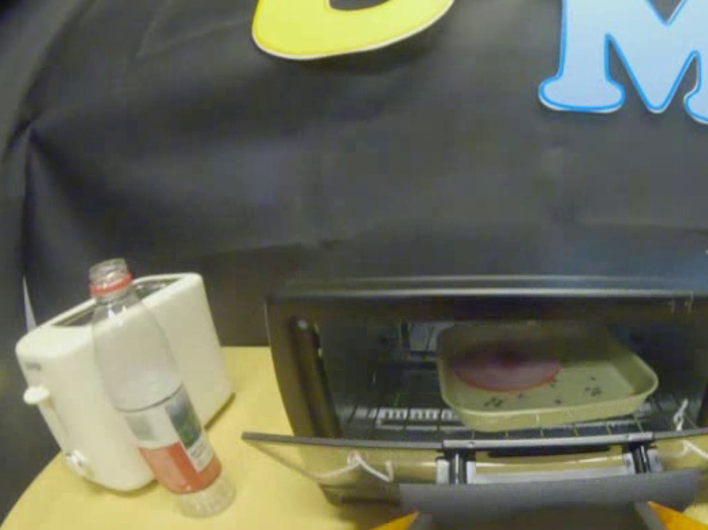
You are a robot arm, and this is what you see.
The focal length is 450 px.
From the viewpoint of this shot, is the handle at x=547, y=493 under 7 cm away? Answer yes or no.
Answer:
No.
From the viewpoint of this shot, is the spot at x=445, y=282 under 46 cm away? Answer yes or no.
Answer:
Yes.
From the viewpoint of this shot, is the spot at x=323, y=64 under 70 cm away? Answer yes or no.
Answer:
Yes.
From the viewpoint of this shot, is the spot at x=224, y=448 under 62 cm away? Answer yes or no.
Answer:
Yes.
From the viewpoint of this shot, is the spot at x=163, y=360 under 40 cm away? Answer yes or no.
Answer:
Yes.
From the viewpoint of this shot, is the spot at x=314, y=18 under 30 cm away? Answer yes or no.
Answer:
No.
